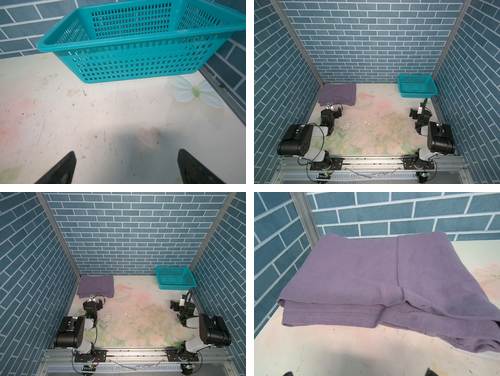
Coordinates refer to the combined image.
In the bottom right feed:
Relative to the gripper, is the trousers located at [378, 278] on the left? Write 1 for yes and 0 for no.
0
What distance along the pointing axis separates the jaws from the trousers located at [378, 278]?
Approximately 17.1 cm.
